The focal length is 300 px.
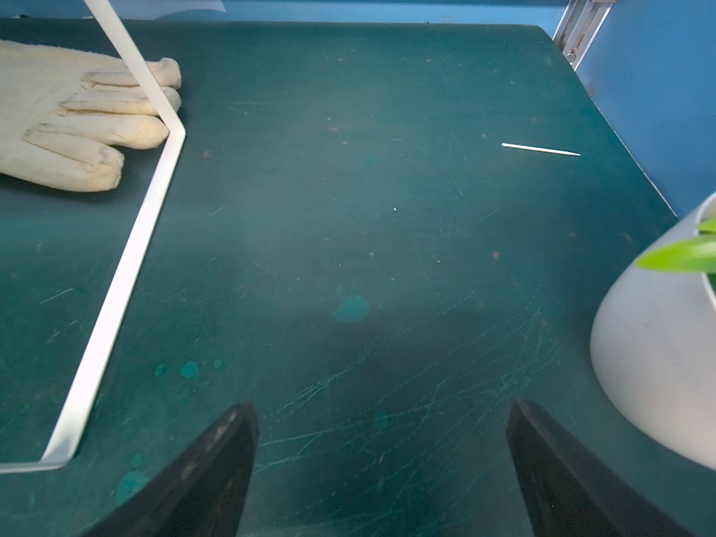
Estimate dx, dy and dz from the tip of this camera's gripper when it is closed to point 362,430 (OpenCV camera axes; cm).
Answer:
(-0.5, 2.3, 4.7)

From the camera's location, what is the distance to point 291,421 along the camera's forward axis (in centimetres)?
14.6

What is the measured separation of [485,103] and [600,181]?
117 millimetres

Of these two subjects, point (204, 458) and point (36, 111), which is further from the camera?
point (36, 111)

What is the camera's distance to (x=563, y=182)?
22.1 cm

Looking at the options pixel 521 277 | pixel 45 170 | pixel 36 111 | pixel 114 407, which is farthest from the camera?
pixel 36 111

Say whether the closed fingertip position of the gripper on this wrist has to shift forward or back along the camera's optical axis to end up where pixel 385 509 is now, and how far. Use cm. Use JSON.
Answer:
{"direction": "forward", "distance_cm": 3.4}

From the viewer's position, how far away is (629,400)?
138 mm

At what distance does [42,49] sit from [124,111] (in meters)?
0.115

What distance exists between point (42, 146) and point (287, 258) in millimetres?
181

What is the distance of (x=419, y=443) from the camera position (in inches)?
5.56

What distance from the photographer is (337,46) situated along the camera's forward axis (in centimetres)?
31.1

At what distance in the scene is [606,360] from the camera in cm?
14.7

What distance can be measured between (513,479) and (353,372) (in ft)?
0.280

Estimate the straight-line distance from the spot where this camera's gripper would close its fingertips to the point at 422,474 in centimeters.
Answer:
5.9

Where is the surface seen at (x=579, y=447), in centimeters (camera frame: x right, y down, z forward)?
(5.4, 4.0, 7.0)

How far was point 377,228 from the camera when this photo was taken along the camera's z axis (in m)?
0.199

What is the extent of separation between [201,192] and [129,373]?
112 mm

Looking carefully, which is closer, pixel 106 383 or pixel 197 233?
pixel 106 383

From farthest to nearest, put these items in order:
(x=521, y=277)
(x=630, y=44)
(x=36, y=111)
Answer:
1. (x=630, y=44)
2. (x=36, y=111)
3. (x=521, y=277)

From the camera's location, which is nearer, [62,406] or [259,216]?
[62,406]

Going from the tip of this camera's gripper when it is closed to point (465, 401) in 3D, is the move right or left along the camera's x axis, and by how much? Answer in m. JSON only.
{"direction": "right", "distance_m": 0.047}

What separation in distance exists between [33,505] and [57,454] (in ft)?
0.053

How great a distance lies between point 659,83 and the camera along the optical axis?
0.273 meters

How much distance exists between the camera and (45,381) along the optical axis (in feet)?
0.512

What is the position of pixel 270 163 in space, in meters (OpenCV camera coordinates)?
(-0.064, -0.074, 0.227)

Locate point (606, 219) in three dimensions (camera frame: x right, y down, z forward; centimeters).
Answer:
(17.9, -3.3, 20.4)
